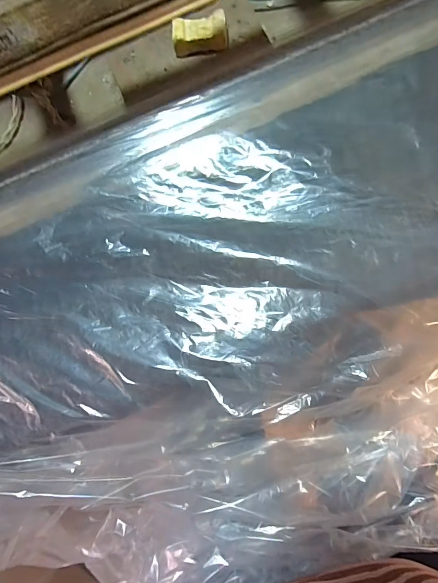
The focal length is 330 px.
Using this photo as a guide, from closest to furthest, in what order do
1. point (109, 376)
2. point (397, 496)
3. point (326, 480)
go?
point (109, 376) → point (397, 496) → point (326, 480)

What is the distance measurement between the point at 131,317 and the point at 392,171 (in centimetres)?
26.3

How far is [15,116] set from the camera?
0.367 meters

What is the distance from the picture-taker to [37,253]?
0.316 m

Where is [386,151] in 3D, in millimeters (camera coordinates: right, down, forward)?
(148, -123, 297)

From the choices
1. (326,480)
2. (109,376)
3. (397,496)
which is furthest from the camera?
(326,480)

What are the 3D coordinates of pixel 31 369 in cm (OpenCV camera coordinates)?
(-16.8, 7.1, 30.3)

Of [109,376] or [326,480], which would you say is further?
[326,480]

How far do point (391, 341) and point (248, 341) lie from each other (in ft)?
0.383

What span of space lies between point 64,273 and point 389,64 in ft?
1.186

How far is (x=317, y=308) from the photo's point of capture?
0.278 meters

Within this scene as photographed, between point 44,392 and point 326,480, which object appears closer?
point 44,392

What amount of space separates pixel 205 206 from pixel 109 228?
0.298ft

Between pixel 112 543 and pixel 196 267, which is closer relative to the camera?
pixel 196 267

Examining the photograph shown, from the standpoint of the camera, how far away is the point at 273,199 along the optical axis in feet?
0.988

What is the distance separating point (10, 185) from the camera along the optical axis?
0.326 m

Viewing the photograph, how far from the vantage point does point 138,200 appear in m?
0.314

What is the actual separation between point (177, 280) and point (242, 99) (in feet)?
0.578

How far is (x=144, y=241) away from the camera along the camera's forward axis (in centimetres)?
30.8

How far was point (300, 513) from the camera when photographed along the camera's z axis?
0.339 metres

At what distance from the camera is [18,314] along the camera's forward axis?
31.9cm

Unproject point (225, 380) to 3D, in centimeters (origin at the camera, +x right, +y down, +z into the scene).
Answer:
(0.6, 7.4, 27.0)
